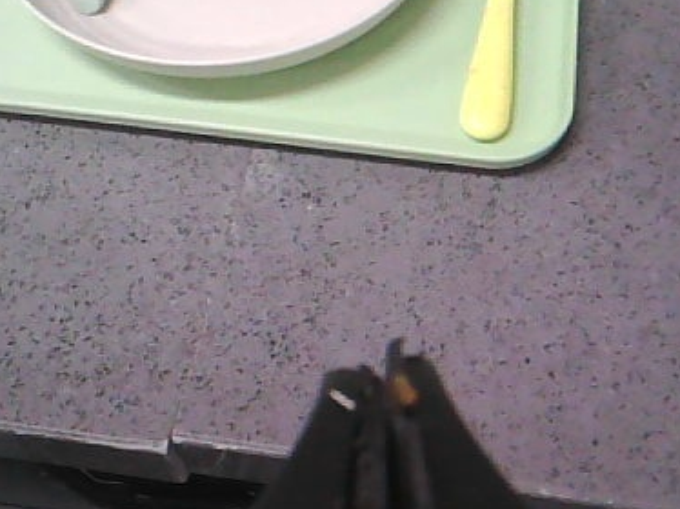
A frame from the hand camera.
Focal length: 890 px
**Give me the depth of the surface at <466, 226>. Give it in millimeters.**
The surface at <466, 226> sits about 372 millimeters away.

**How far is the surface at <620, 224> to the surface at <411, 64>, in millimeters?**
Somewhere around 123 millimeters.

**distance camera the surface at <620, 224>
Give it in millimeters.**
367 millimeters or so.

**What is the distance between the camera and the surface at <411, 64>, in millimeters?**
416 millimeters.

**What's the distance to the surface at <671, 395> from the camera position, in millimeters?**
It's 330 millimeters away.

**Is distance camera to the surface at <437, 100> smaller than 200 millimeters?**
No.

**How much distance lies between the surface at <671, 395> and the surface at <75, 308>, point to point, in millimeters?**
I'd say 231 millimeters.

